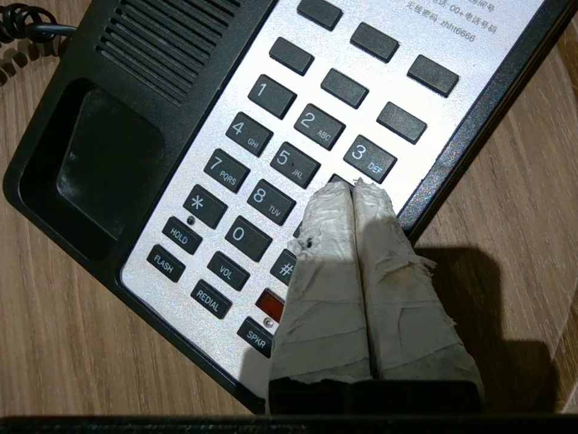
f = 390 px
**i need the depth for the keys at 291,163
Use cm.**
The depth is 12.8 cm.

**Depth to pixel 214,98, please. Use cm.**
That's 13.7 cm.

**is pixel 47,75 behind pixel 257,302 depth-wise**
yes

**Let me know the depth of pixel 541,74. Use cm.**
Around 15.2 cm.

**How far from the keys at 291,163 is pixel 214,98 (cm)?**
roughly 3.6 cm

